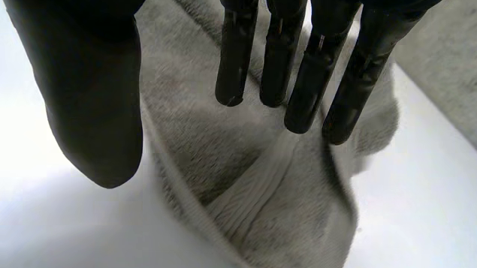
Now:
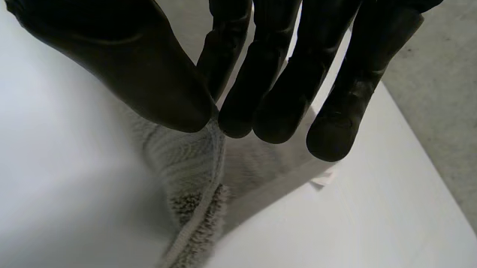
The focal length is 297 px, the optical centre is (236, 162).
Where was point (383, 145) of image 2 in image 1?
[472, 187]
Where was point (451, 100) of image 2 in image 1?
out of view
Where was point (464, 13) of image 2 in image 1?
out of view
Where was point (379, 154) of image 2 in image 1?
[472, 197]
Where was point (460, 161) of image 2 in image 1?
out of view
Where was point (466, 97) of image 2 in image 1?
out of view
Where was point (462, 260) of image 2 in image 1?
out of view
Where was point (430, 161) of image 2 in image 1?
out of view
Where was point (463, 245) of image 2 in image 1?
out of view
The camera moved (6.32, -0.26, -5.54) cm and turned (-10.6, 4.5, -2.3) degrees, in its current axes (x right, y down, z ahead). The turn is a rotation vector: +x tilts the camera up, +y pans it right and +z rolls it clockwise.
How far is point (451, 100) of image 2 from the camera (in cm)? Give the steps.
Match in image 1: out of view, so can't triangulate
Estimated depth ≈ 59.4 cm
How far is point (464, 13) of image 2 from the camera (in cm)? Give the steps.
Match in image 1: out of view, so can't triangulate
Estimated depth ≈ 54.7 cm
